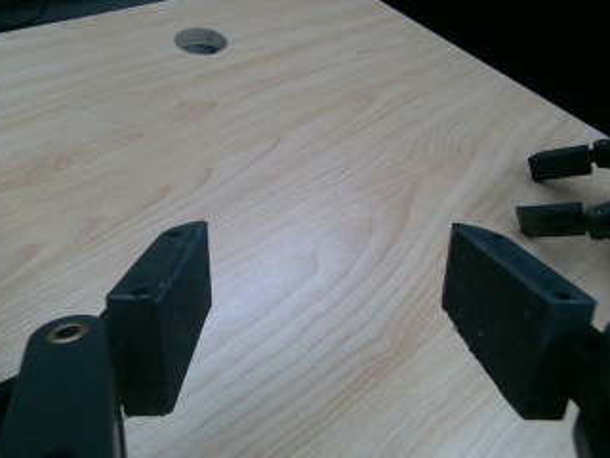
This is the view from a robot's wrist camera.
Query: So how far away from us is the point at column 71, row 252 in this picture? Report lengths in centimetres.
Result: Around 23.1 cm.
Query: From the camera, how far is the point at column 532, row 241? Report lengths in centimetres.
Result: The point at column 532, row 241 sits about 30.2 cm away.
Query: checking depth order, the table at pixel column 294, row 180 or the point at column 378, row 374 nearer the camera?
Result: The point at column 378, row 374 is closer.
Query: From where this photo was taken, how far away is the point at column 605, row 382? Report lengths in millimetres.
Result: Close to 63 mm.
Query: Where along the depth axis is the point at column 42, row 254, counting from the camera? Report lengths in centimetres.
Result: Depth: 22.8 cm.
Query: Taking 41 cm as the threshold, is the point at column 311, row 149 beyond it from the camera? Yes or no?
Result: No.
